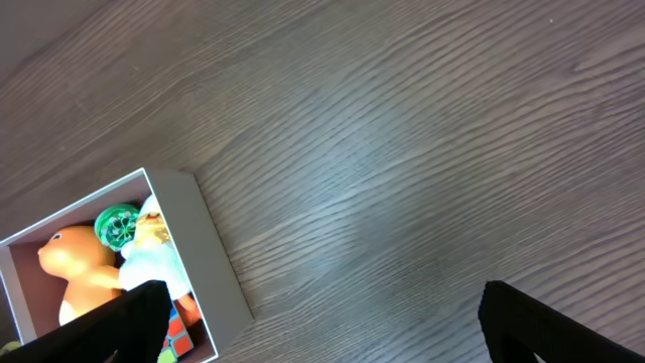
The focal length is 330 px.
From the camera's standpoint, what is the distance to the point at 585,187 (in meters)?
0.334

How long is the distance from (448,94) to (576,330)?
337mm

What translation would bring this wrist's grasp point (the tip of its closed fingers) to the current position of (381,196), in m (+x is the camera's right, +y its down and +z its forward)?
(0.069, -0.017, 0.272)

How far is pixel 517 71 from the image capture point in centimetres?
35.2

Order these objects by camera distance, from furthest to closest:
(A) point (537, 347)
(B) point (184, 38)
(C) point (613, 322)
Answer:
(B) point (184, 38)
(C) point (613, 322)
(A) point (537, 347)

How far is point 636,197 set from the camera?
32.7cm

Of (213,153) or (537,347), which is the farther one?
(213,153)

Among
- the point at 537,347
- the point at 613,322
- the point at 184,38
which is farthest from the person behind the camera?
the point at 184,38

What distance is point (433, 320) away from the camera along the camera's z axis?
0.350 meters

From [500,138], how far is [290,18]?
28.0cm

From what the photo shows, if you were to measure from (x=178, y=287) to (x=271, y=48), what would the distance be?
0.293 m

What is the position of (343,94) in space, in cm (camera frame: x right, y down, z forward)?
(2.7, -10.0, 38.1)

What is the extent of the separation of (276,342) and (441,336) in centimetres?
18.4

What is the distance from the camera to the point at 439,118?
362 millimetres

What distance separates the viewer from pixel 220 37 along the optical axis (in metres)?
0.411

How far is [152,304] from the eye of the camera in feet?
0.288

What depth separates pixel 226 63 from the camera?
40.8 cm

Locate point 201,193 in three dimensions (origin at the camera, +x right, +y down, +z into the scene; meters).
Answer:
(-0.146, 0.016, 0.402)

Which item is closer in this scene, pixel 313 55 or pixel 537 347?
pixel 537 347

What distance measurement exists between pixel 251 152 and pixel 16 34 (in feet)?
1.299

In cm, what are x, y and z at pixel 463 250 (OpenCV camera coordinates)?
(15.4, 7.5, 35.0)

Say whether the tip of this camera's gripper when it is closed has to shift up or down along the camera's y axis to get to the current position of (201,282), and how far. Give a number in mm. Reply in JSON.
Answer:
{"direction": "down", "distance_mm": 64}

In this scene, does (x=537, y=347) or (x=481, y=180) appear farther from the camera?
(x=481, y=180)

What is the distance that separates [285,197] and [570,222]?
304 millimetres

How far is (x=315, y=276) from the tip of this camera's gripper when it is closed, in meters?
0.289

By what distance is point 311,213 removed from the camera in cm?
37.8

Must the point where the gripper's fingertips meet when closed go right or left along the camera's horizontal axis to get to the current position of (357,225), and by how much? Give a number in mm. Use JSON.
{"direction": "right", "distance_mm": 43}
